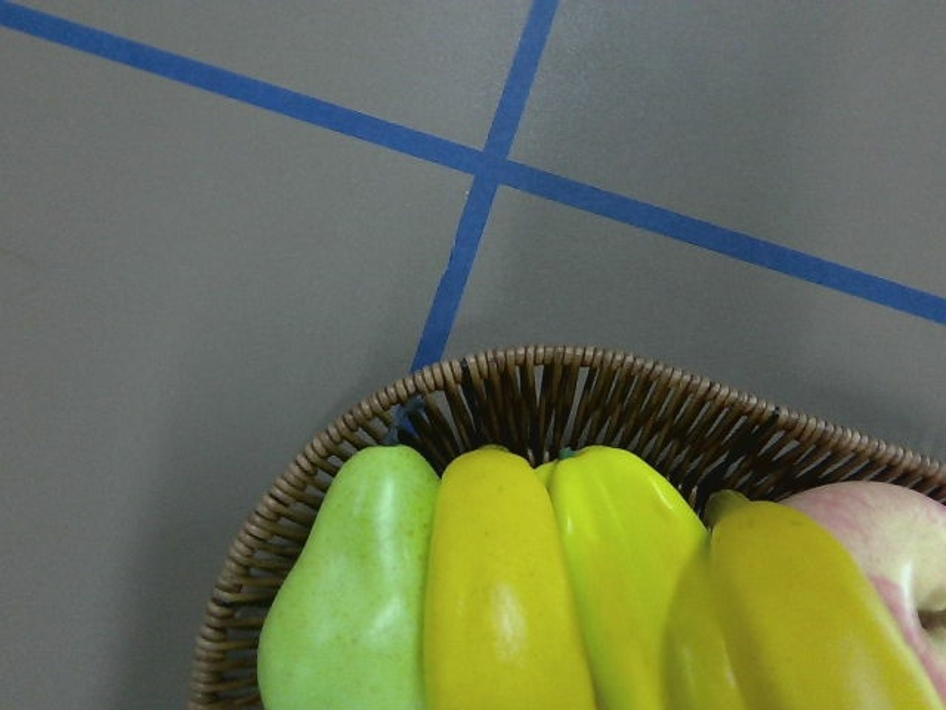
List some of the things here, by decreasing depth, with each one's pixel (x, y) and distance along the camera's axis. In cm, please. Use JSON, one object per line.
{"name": "brown wicker basket", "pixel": [707, 437], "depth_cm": 23.4}
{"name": "yellow banana", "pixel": [627, 531], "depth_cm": 19.0}
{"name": "pink apple", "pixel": [896, 533], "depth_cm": 18.7}
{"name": "green pear", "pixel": [343, 629], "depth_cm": 18.3}
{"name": "yellow banana", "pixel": [804, 627], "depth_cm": 14.9}

